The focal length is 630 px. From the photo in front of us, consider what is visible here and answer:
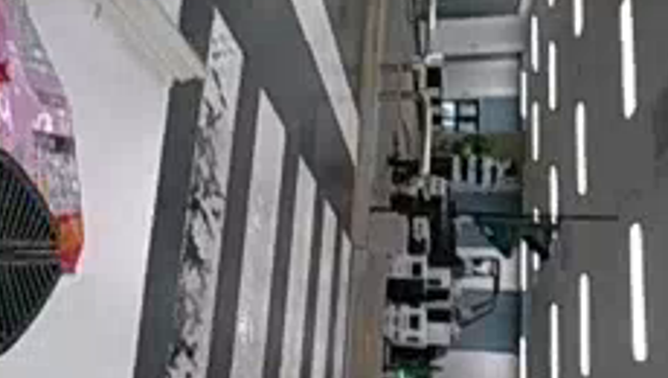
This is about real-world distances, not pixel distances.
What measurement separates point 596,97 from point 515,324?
6620 mm

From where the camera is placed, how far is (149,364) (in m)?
2.143

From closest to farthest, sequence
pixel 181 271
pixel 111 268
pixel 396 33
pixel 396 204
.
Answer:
pixel 111 268 < pixel 181 271 < pixel 396 204 < pixel 396 33

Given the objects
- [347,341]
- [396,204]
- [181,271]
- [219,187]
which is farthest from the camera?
[396,204]

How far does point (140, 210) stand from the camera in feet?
1.850

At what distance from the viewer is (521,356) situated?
13.199 m

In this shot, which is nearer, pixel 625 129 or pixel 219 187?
pixel 219 187

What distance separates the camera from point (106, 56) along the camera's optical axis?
0.509 metres

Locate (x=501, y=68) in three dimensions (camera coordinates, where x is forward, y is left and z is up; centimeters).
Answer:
(1527.3, -373.0, 271.3)

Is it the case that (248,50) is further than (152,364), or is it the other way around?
(248,50)

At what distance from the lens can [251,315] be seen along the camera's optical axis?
3.292 metres

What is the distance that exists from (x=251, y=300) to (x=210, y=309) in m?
0.584

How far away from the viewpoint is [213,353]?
9.003ft

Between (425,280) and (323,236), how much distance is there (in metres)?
4.612

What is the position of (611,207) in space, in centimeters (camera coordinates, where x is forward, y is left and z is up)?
(728.3, -298.4, -22.8)

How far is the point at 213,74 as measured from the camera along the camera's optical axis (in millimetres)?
2772

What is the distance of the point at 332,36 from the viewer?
17.781 ft

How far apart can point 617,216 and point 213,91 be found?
514.0 cm

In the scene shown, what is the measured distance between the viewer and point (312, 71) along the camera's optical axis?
4.700 meters

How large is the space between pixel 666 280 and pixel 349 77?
329.1 centimetres

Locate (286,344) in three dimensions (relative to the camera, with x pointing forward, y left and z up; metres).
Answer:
(4.033, 0.319, -1.013)

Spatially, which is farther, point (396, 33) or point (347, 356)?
point (396, 33)

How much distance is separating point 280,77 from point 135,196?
3.378 meters
